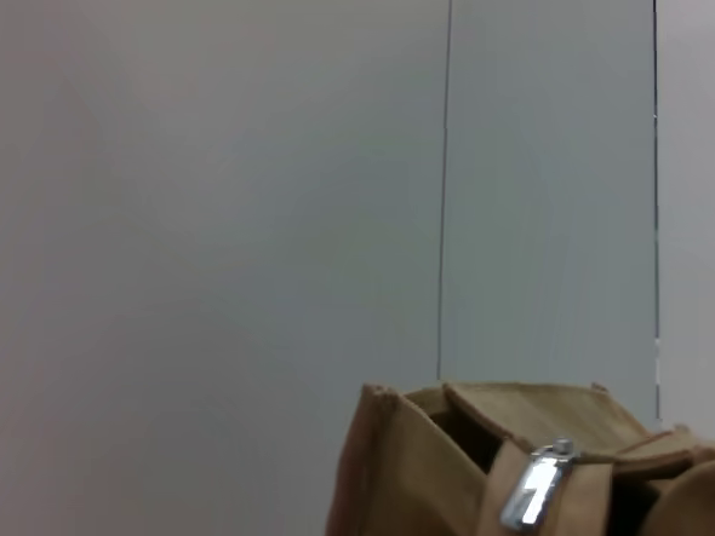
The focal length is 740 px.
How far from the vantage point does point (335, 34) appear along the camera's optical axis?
1.871 ft

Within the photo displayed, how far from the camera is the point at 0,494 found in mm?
385

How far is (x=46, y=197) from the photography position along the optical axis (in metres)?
0.417

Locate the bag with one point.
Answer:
(421, 483)

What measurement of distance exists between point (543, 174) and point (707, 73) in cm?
29.2

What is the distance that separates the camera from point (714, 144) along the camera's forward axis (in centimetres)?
89.0

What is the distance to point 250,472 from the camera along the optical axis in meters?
0.481

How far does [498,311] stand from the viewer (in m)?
0.668

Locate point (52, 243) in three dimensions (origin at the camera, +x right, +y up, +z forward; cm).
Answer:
(-17.1, 1.4, 41.6)

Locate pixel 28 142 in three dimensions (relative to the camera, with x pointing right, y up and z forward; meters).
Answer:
(-0.184, 0.071, 0.415)

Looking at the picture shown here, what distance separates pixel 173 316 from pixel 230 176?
0.105 m

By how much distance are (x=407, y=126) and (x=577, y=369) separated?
1.037 ft

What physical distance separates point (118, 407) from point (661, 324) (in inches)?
28.95

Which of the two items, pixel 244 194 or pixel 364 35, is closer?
pixel 244 194

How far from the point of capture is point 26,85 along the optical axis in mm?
418

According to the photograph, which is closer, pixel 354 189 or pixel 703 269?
pixel 354 189

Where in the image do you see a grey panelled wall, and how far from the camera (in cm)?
[213, 215], 48.5 cm

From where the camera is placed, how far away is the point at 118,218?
442 mm

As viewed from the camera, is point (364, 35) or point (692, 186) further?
point (692, 186)
